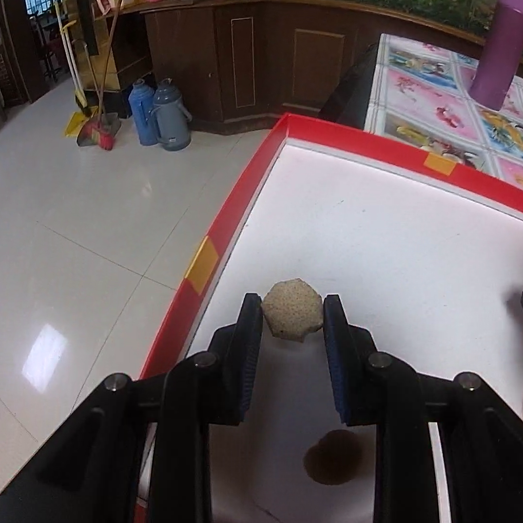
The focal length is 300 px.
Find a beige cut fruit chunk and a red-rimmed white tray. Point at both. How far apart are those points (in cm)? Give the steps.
Beige cut fruit chunk: pixel (293, 315), depth ≈ 11.6 cm
Red-rimmed white tray: pixel (393, 149), depth ≈ 21.4 cm
Gap in the image plane ≈ 12.0 cm
Depth gap = 21.4 − 11.6 = 9.8 cm
Distance = √(gap in the image plane² + depth gap²) = √(12.0² + 9.8²) = 15.5 cm
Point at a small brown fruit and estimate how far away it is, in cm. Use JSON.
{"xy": [335, 456], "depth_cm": 9.0}
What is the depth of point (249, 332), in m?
0.094
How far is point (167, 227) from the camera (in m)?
1.162
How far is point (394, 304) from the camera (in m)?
0.155
